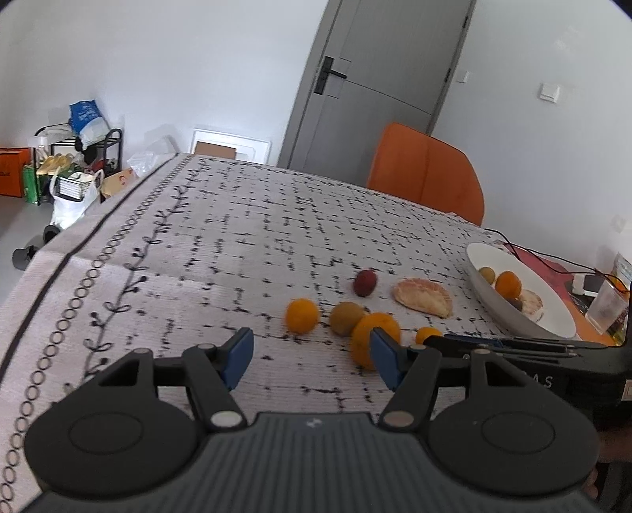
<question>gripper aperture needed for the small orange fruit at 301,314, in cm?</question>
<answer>2.3 cm.</answer>
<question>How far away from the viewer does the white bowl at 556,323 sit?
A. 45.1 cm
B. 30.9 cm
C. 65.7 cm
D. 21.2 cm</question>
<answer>B</answer>
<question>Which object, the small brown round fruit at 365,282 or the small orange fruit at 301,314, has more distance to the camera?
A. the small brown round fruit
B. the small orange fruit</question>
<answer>A</answer>
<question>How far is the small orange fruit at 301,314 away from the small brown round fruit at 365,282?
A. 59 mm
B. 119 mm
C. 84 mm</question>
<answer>C</answer>
